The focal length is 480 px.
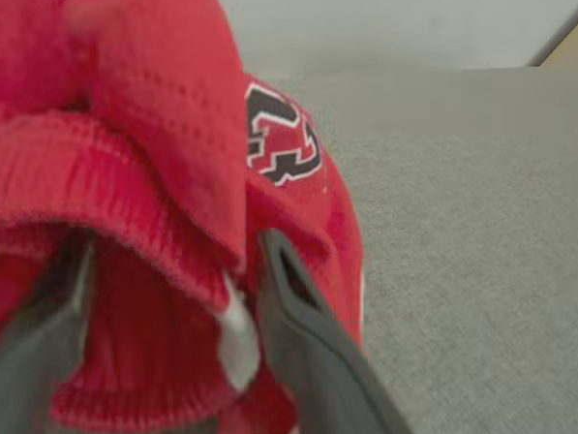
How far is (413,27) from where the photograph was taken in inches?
25.86

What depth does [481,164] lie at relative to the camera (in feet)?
0.78

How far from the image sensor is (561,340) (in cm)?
17.4

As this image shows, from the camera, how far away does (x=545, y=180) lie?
0.25m

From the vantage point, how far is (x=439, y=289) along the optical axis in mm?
169

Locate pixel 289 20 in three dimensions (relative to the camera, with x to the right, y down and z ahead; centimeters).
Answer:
(0.0, -21.5, 52.7)

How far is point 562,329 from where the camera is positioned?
17.9 centimetres

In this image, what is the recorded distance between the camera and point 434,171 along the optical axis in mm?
219

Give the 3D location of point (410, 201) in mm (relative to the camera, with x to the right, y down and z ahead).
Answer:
(46, -6, 197)

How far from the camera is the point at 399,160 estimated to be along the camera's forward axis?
0.22 m

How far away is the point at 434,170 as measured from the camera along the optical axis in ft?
0.72
